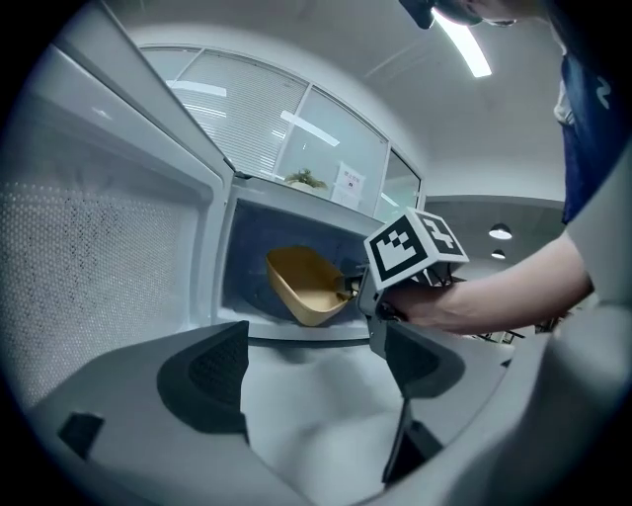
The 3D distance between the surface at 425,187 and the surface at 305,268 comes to 2.65 metres.
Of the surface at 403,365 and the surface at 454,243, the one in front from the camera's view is the surface at 403,365.
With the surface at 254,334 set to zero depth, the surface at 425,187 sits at 1.77 metres.
